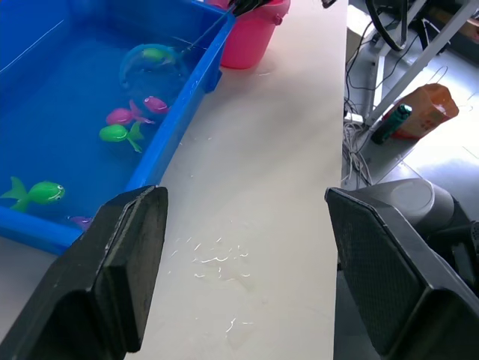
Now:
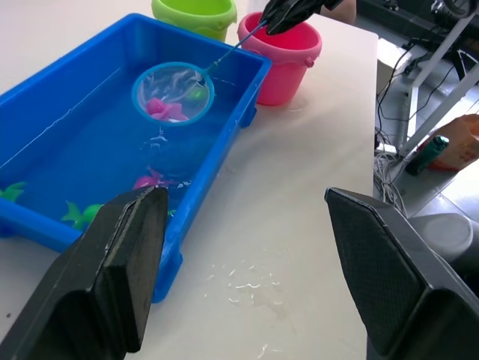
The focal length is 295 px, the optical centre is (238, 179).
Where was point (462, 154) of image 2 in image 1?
[423, 122]
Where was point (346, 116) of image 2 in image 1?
[316, 81]
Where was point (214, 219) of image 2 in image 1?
[177, 191]
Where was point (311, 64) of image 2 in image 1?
[279, 22]
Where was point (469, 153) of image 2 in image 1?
[429, 121]
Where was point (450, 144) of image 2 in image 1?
[413, 113]
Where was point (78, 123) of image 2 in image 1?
[13, 86]
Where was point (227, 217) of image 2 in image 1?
[191, 189]
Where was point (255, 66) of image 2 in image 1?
[218, 22]
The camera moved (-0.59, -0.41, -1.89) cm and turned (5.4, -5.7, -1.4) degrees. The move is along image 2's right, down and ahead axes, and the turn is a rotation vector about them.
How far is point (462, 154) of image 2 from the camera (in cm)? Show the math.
Match in image 1: (423, 122)
Lens distortion: too large to triangulate
Depth by eye ≈ 130.1 cm
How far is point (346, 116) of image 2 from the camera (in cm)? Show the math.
Match in image 1: (316, 81)
Lens distortion: small
Without the rotation = (316, 81) rotated by (-5.4, 5.7, 1.4) degrees = (348, 111)
Parallax in y = 111 - 116 = -5 px, too small to triangulate
Depth by eye ≈ 43.9 cm
